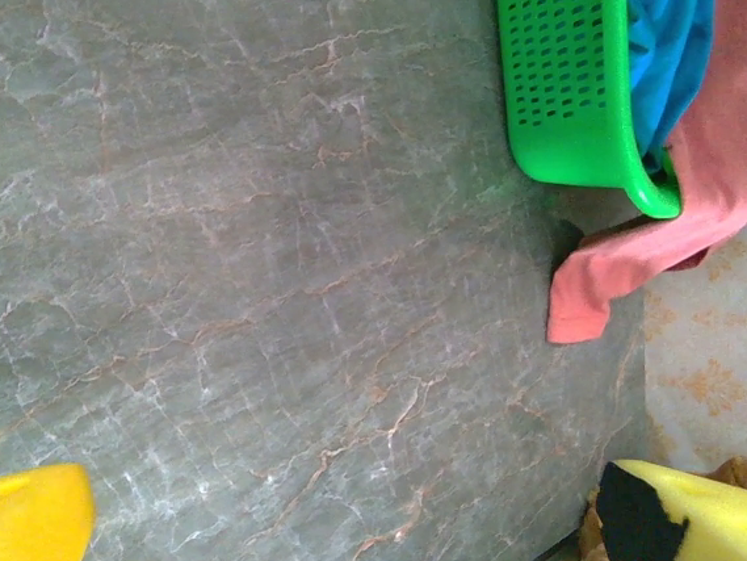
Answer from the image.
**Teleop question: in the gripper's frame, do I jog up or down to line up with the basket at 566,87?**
The gripper should go up.

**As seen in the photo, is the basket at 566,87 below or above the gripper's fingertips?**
In the photo, the basket at 566,87 is above the gripper's fingertips.

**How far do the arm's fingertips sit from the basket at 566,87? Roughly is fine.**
About 30 centimeters from the basket at 566,87.

